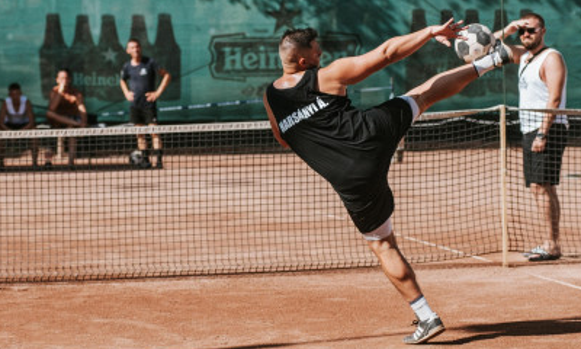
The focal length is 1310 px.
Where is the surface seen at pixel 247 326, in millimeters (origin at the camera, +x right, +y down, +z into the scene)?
(-268, 953, 8266)

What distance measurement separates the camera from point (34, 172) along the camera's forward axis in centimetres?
1776

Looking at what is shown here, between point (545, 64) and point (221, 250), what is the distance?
128 inches

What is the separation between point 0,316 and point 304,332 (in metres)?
2.11

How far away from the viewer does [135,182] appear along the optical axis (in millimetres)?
16628

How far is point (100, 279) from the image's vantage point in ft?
33.3

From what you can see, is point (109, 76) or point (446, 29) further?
point (109, 76)

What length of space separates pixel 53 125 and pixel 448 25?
42.8 feet

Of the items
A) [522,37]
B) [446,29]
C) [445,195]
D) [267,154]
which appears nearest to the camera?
[446,29]

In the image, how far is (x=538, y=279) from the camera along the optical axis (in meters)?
9.73

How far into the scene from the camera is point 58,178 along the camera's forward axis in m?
17.4

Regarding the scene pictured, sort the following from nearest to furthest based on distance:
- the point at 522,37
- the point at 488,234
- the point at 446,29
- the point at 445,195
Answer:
the point at 446,29 < the point at 522,37 < the point at 488,234 < the point at 445,195

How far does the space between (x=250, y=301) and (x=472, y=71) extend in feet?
8.16

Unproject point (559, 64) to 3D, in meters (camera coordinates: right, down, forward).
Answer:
(2.13, -0.87, 10.27)

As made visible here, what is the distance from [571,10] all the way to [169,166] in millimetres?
6779

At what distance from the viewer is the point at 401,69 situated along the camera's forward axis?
2029 cm

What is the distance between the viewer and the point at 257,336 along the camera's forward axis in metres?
7.95

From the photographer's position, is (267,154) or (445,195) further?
(267,154)

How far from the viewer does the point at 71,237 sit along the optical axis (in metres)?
12.4

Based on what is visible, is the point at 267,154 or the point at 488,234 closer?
the point at 488,234

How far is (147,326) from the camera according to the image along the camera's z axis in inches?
329

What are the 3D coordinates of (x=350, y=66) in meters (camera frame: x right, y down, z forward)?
(0.33, -0.60, 7.25)

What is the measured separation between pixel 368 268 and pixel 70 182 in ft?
24.4
